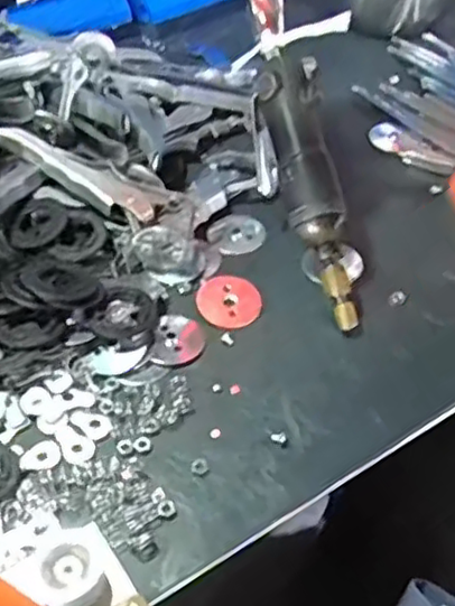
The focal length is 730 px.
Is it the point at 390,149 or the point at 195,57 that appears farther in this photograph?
the point at 195,57

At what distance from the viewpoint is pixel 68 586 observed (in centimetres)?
37.2

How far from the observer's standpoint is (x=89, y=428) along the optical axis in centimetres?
46.1

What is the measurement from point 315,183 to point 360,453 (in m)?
0.195

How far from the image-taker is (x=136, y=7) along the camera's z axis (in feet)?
2.600

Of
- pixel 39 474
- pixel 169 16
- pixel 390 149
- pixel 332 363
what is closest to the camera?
pixel 39 474

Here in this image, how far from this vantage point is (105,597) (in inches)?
15.06

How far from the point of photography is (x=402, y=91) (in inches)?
29.18

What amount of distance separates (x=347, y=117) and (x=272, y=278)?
24.2 cm

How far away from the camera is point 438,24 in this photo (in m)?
0.824

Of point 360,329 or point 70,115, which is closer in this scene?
point 360,329

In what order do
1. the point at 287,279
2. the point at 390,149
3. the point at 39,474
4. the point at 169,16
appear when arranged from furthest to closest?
the point at 169,16
the point at 390,149
the point at 287,279
the point at 39,474

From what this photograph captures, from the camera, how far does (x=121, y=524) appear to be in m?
0.411

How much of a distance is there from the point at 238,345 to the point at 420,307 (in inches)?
5.59

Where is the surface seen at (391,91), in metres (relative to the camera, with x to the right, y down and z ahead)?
(0.166, -0.213, 0.740)

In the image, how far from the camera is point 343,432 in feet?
1.510

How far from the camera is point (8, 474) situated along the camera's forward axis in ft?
1.418

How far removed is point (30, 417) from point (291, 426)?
0.167m

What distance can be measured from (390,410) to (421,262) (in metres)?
0.148

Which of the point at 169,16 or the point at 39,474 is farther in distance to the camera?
the point at 169,16

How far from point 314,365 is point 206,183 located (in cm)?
19.6

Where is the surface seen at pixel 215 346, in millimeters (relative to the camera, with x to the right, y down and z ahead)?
(-8, 31, 507)

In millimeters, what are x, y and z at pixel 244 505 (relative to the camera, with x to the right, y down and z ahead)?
(10, 120, 428)
